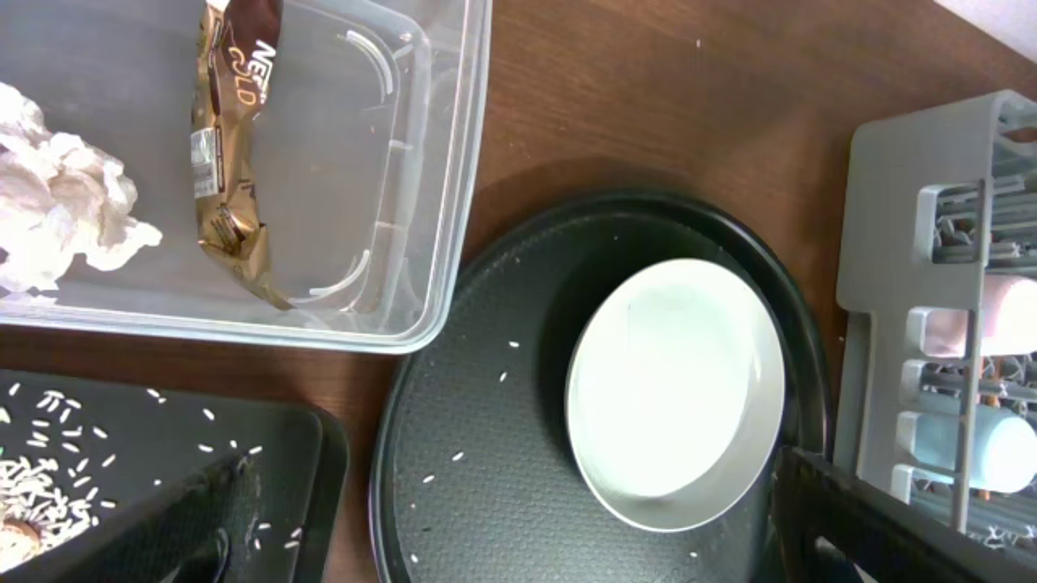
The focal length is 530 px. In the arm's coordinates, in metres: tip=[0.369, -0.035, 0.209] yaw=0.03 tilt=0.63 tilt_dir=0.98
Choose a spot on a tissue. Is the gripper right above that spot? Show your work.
Tissue: pixel (67, 188)
Where the gripper would land: (366, 364)
Error right in the picture ~ -0.123 m
Error up in the picture ~ 0.077 m
Picture right, in the arm's axes = (cos(yaw), sin(yaw)) = (cos(0.03), sin(0.03)) = (1.000, 0.030)
Picture up, in the arm's axes = (-sin(yaw), cos(yaw)) = (-0.030, 1.000)
Move = error right * picture right + error up * picture up = -0.123 * (1.000, 0.030) + 0.077 * (-0.030, 1.000) = (-0.125, 0.073) m
Goal = tip + move = (0.369, -0.035) + (-0.125, 0.073) = (0.244, 0.038) m
Length of the move = sqrt((-0.125)**2 + 0.073**2) = 0.145 m
Lined up (within 0.02 m)? 0.145 >= 0.02, so no
